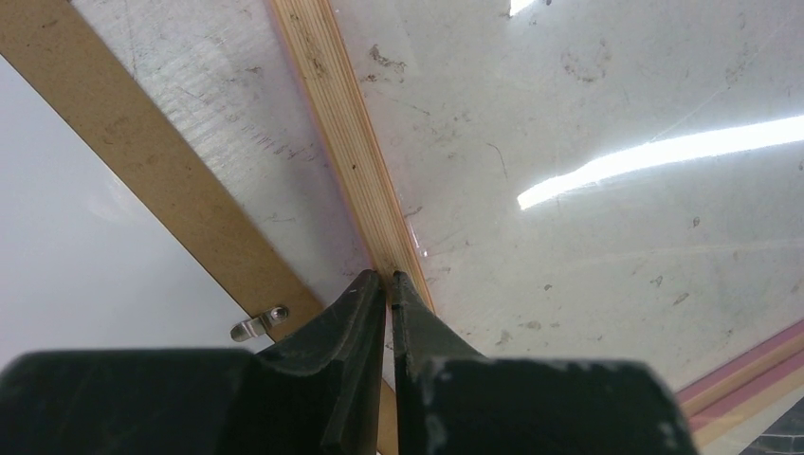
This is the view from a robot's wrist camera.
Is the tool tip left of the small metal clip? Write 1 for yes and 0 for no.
0
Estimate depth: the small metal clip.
Depth: 159 mm.
